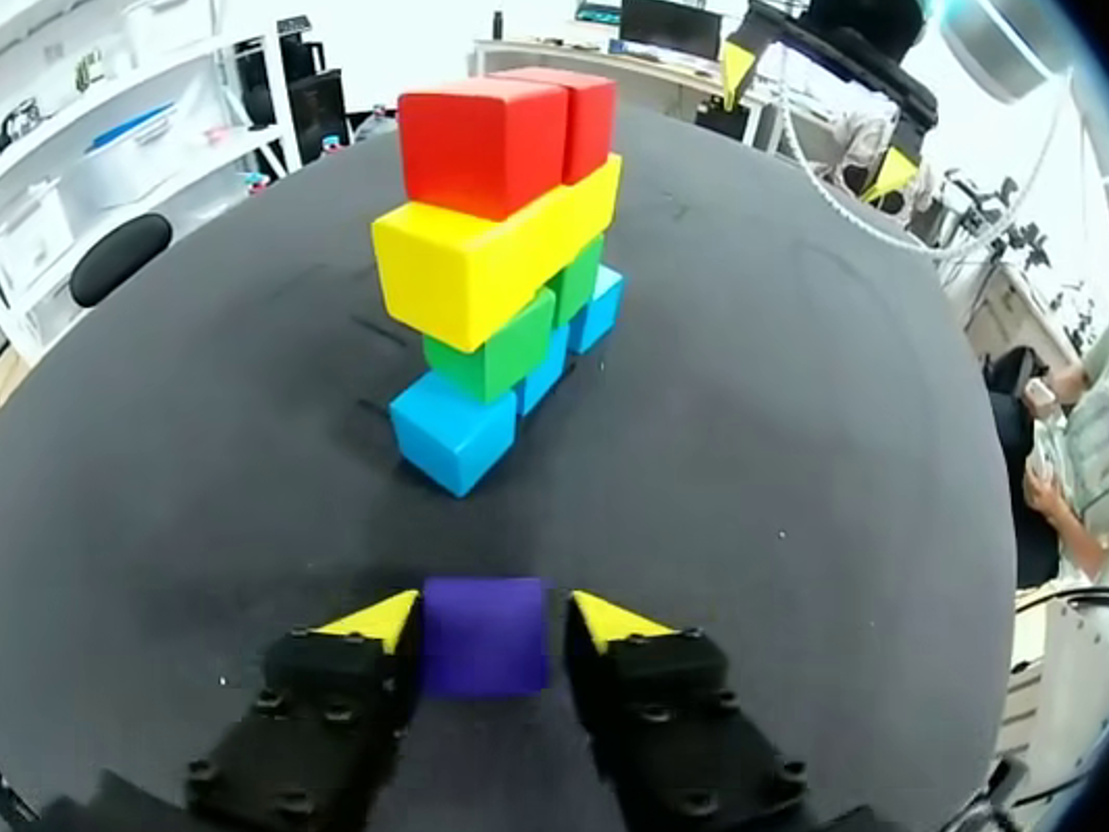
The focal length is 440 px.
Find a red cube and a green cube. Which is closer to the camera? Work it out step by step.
Red cube: pixel (481, 140), depth ≈ 7.9 cm
Green cube: pixel (485, 371), depth ≈ 12.2 cm
Compare the depths: 7.9 < 12.2
Closer to the camera: red cube
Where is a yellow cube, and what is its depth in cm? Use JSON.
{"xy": [458, 271], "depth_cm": 9.2}
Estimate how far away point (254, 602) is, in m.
0.127
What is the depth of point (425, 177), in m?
0.091
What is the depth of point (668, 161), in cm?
37.4
